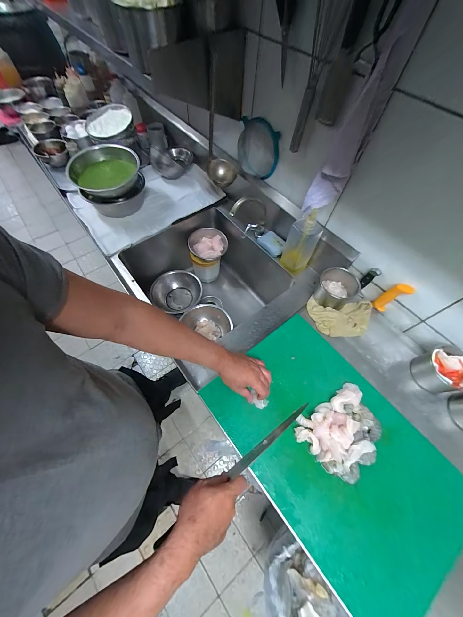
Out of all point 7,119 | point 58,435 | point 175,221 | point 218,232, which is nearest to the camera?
point 58,435

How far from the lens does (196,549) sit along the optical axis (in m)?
0.356

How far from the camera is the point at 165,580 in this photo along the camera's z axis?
1.069ft

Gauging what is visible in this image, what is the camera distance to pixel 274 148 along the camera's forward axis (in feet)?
2.600

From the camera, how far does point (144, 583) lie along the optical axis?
320mm

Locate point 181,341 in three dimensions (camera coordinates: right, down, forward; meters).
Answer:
(-0.107, 0.072, 0.492)

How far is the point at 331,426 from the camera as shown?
0.570 m

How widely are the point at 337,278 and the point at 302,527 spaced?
27.41 inches

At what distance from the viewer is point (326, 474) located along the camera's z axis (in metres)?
0.573

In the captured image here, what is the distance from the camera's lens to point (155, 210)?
3.494 feet

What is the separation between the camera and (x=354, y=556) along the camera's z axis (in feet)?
1.603

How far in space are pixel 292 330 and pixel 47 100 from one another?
6.519ft

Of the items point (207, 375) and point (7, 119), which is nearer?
point (207, 375)

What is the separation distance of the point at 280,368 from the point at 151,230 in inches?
31.31

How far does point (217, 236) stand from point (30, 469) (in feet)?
3.469

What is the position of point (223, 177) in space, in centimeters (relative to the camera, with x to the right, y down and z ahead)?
(-3.2, -53.8, 94.0)

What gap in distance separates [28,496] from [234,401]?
1.508 feet

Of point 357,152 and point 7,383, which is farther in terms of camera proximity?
point 357,152

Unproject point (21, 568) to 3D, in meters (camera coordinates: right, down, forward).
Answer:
(-0.183, 0.227, 0.200)

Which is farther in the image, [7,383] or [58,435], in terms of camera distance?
[58,435]

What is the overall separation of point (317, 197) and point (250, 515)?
1652 mm

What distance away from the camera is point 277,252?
3.021 ft

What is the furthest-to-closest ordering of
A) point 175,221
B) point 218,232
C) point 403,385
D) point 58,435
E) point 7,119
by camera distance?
point 7,119 → point 218,232 → point 175,221 → point 403,385 → point 58,435
